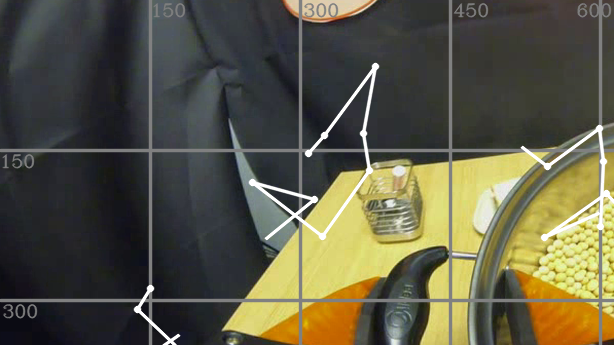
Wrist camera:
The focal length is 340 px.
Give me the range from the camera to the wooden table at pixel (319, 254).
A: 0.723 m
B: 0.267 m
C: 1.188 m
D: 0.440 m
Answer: D
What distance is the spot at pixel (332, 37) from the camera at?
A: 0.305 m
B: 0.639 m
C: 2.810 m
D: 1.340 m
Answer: B
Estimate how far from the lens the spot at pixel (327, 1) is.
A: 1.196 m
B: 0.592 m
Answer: B
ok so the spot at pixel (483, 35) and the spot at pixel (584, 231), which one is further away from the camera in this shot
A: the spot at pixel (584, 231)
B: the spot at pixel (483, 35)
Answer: B
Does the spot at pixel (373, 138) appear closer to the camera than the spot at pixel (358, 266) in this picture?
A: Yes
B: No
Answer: B
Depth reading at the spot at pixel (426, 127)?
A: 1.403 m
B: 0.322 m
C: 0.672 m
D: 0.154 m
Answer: C
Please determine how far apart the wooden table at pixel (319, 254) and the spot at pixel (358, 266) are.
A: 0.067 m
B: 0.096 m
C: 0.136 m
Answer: A
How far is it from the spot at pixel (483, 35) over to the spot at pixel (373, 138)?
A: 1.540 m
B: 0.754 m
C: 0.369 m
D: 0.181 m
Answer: C
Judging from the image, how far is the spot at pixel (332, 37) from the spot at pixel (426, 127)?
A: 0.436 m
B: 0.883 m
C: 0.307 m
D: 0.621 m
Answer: C
